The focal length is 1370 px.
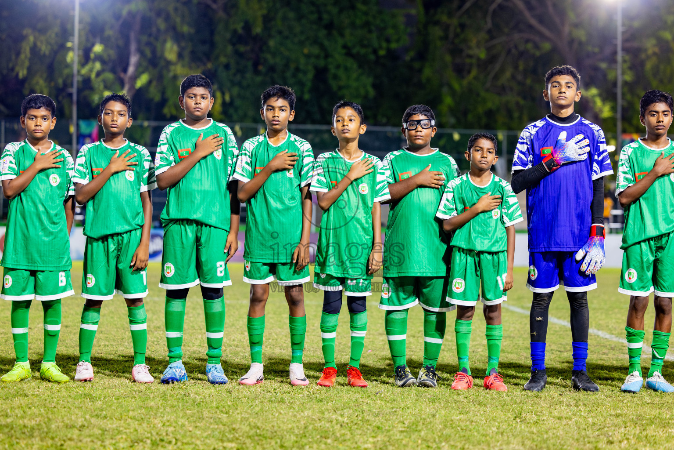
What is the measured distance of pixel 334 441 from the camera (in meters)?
6.52

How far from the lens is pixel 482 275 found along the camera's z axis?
29.3ft

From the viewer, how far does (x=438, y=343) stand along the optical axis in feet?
29.8

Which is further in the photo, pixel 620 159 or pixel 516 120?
pixel 516 120

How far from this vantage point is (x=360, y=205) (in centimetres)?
891

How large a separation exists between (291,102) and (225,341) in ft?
11.2

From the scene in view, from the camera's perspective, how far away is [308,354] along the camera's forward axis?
36.7 feet

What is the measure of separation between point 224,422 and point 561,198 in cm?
305

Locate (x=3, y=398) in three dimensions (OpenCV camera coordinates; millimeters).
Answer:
(-1896, 986, 7785)

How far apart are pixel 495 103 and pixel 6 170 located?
3846 cm

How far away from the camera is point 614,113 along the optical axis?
4669 centimetres

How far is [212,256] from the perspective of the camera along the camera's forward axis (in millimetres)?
8945

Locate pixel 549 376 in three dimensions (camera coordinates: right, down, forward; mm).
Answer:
(1508, 1072, 9719)

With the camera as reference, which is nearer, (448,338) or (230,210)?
(230,210)

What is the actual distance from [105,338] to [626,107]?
3781 cm

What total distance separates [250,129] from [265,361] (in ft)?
83.5

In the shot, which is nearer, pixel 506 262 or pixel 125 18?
pixel 506 262

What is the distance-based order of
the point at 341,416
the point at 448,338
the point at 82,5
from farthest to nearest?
the point at 82,5, the point at 448,338, the point at 341,416

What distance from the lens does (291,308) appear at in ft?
29.9

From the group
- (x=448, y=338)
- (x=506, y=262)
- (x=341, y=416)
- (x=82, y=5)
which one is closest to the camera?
(x=341, y=416)

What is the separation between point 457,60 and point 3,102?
15.8 meters

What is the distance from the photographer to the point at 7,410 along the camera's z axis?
728 centimetres

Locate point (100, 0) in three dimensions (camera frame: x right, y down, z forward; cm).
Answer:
(-709, -672, 4109)
